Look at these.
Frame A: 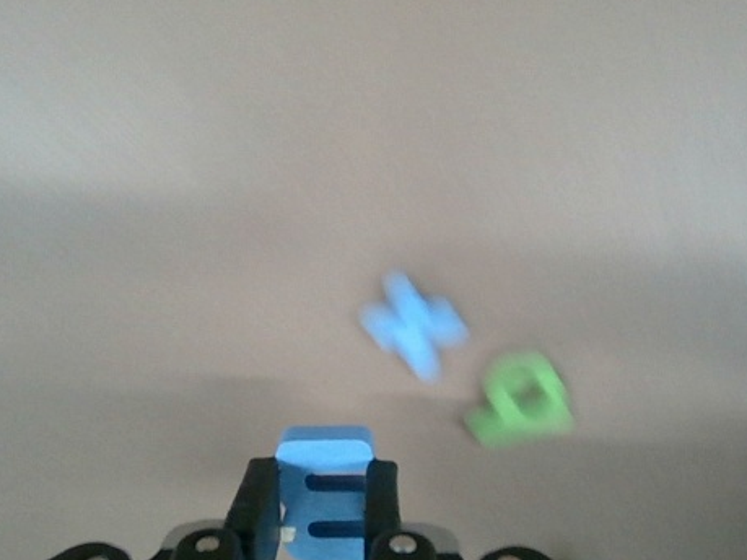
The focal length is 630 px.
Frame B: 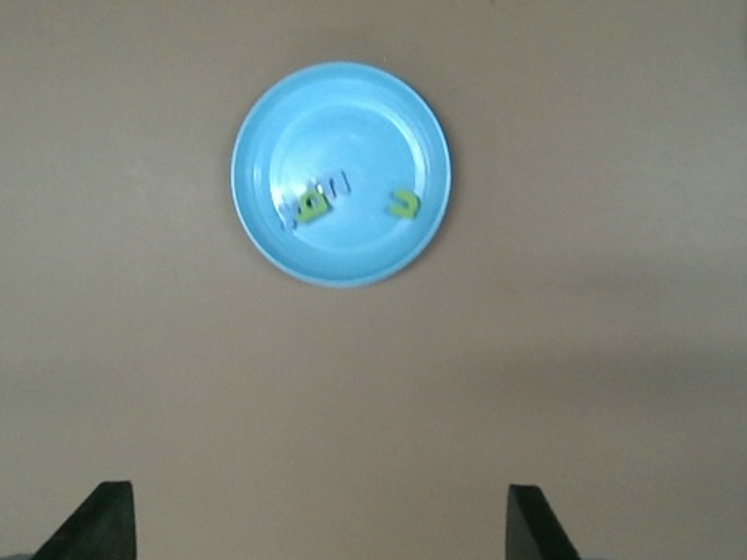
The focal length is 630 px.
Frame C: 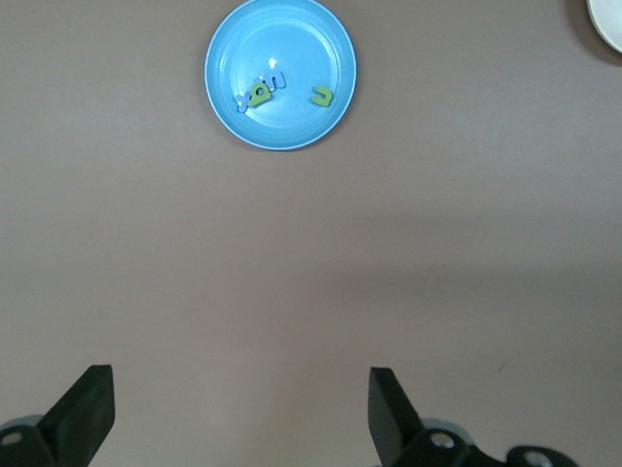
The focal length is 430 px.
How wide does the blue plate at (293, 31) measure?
around 0.201 metres
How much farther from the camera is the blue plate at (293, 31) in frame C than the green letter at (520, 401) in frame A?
0.368 metres
